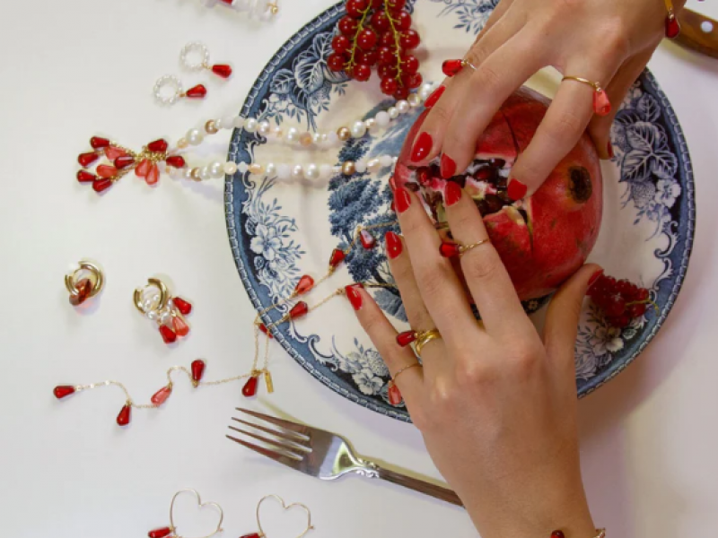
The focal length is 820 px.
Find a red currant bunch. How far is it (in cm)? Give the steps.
Position in the image: (619, 300)
Opposite edges: (590, 289), (657, 309)
Span in pixels = √((657 - 590)² + (309 - 289)²) = 70 px
Real span ≈ 3.8 cm
Depth = focal length · real span / span in pixels = 820 · 3.8 / 70 = 44.5 cm
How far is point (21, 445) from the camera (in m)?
0.486
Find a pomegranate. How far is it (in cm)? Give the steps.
Position in the image: (530, 220)
Opposite edges: (423, 114), (588, 254)
Span in pixels = √((588 - 423)² + (254 - 114)²) = 216 px
Real span ≈ 10.5 cm
Depth = focal length · real span / span in pixels = 820 · 10.5 / 216 = 39.9 cm
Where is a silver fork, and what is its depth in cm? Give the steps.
Position in the image: (322, 454)
Opposite edges: (229, 427), (460, 500)
Span in pixels = √((460 - 229)² + (500 - 427)²) = 242 px
Real span ≈ 13.8 cm
Depth = focal length · real span / span in pixels = 820 · 13.8 / 242 = 46.8 cm
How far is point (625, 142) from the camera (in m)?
0.458
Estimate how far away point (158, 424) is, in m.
0.479
